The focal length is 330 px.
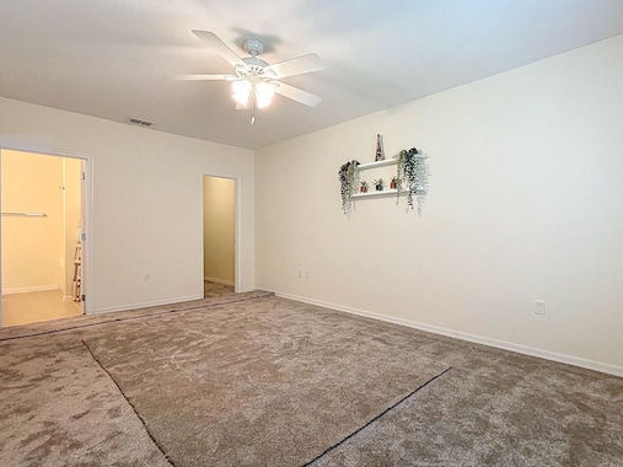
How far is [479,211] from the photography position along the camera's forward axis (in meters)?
3.19

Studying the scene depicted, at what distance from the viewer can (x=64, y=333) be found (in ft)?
12.7

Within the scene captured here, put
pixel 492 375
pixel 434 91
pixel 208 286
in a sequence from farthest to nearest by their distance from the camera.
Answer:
pixel 208 286, pixel 434 91, pixel 492 375

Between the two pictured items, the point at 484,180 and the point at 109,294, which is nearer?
the point at 484,180

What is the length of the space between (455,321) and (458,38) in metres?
2.70

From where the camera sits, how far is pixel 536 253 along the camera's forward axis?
280 cm

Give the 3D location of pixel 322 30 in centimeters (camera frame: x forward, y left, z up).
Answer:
(248, -10, 155)

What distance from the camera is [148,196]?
5170 millimetres

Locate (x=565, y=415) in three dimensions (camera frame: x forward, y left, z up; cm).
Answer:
(189, -160, -114)

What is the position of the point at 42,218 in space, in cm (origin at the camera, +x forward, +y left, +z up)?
(667, 499, 29)

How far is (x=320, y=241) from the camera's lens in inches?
197

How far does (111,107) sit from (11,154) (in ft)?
11.6

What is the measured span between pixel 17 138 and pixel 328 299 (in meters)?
4.34

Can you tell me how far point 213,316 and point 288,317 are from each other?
1.00m

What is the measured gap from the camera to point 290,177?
553 centimetres

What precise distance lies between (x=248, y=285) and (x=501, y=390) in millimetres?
4774

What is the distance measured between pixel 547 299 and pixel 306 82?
10.2ft

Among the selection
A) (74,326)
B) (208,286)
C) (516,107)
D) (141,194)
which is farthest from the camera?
(208,286)

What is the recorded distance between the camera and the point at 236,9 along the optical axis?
7.58 feet

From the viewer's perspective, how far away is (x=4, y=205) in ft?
20.7

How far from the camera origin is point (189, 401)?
226cm

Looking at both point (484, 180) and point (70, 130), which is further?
point (70, 130)

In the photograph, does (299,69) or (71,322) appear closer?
(299,69)
